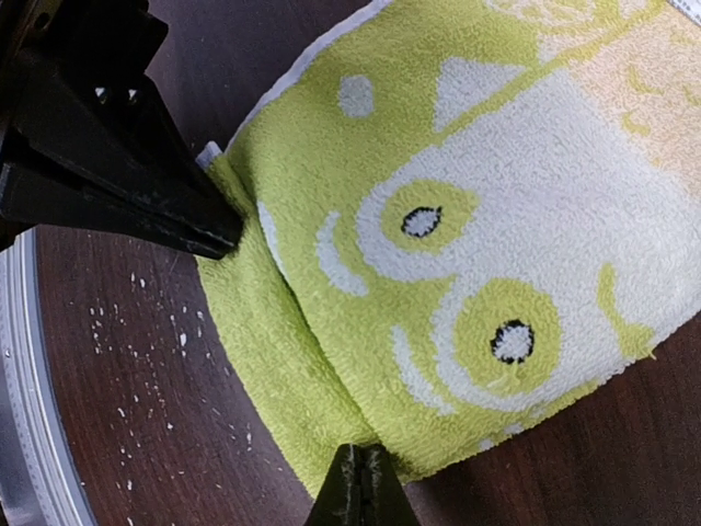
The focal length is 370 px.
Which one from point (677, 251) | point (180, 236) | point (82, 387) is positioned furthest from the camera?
point (82, 387)

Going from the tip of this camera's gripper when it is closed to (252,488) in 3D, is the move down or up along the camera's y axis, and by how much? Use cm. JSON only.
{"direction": "down", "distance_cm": 3.3}

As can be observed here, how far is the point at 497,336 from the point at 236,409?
100mm

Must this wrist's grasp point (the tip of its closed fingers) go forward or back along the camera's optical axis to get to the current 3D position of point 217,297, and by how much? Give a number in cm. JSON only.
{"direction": "forward", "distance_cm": 2.5}

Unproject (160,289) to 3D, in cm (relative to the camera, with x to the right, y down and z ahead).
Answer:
(-8.8, 1.3, 15.1)

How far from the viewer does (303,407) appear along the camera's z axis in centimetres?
9.6

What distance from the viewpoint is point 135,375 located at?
156 millimetres

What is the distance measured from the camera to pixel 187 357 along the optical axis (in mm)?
140

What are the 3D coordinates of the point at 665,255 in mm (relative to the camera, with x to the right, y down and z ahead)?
(68, -1, 62)

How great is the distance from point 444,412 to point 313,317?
41 millimetres

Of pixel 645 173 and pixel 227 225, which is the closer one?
pixel 645 173

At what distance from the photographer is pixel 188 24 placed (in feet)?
0.558

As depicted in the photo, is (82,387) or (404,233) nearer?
(404,233)

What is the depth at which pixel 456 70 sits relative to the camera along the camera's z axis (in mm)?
88

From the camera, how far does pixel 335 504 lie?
63 mm

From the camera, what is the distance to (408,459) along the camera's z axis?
8.2cm

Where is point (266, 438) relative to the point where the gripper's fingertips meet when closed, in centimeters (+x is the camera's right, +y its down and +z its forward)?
(-3.4, 0.9, 2.8)

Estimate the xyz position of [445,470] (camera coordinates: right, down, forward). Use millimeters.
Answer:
(26, 61, 95)

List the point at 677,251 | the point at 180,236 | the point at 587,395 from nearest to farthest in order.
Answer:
the point at 677,251 < the point at 587,395 < the point at 180,236

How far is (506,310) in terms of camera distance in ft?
0.249

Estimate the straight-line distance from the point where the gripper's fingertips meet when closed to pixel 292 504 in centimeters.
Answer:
4.7

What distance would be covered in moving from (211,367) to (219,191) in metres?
0.068

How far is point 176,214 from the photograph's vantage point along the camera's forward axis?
0.328ft

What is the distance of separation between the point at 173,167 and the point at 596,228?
4.91 inches

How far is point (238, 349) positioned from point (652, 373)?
0.122m

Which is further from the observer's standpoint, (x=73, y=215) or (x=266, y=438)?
(x=266, y=438)

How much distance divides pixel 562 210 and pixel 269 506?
5.45 inches
